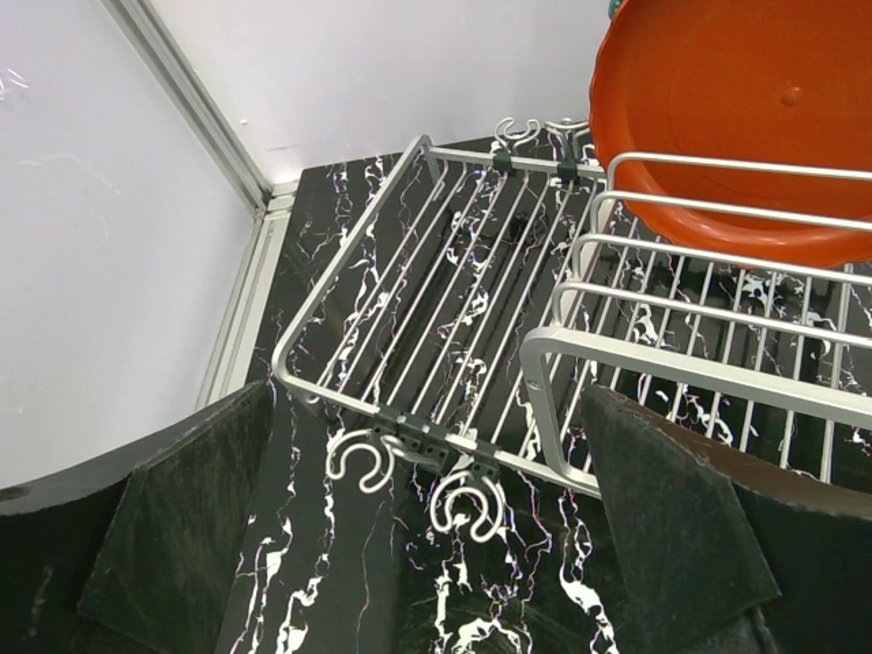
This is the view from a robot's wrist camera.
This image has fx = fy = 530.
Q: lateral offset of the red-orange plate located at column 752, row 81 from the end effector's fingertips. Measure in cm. Maybe 14.6 cm right.
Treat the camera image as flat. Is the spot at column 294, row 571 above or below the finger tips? The spot at column 294, row 571 appears below the finger tips in the camera image.
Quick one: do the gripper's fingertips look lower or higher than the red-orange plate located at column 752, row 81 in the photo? The gripper's fingertips are lower in the photo.
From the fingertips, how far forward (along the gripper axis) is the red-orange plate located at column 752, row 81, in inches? That'd be 6.5 in.
